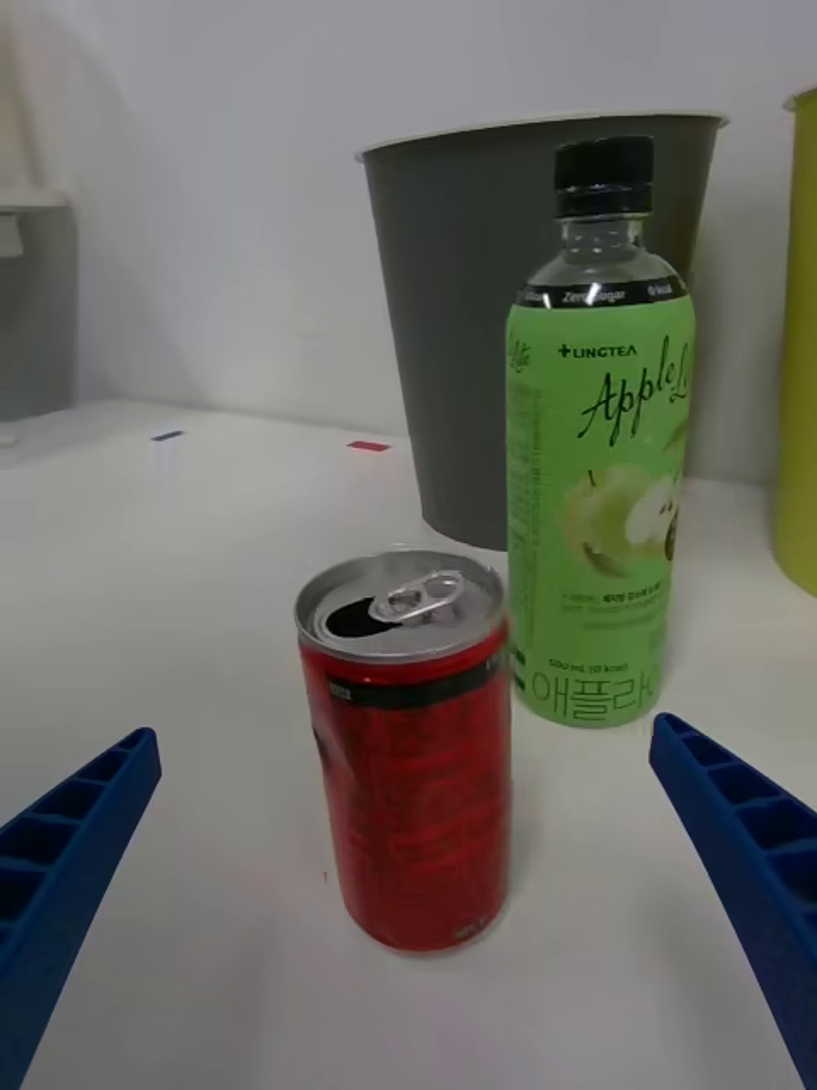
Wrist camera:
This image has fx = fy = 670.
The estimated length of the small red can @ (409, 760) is 11.2cm.
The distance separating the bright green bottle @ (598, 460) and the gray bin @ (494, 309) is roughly 15.9cm.
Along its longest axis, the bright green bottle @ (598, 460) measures 20.6cm.
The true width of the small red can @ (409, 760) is 4.9cm.
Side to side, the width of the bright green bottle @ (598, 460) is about 6.0cm.
